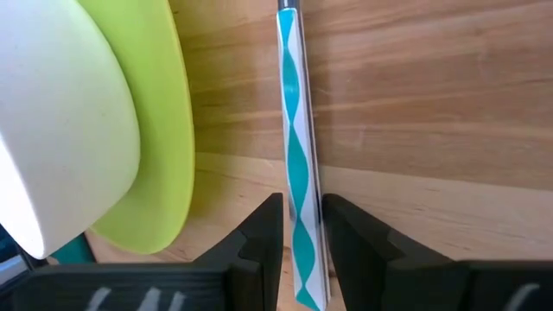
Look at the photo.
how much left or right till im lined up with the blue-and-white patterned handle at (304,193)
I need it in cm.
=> 0.2 cm to the left
